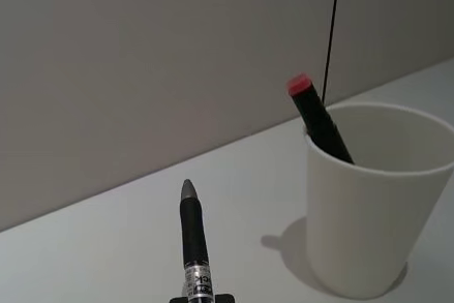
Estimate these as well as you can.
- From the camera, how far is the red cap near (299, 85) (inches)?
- ~8.8in.
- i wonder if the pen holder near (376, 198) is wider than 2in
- Yes.
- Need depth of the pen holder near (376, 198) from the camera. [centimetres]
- ~21.9cm.
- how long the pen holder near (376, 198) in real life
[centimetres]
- ~12.5cm.
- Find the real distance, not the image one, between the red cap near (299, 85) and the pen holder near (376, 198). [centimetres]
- ~7.4cm.
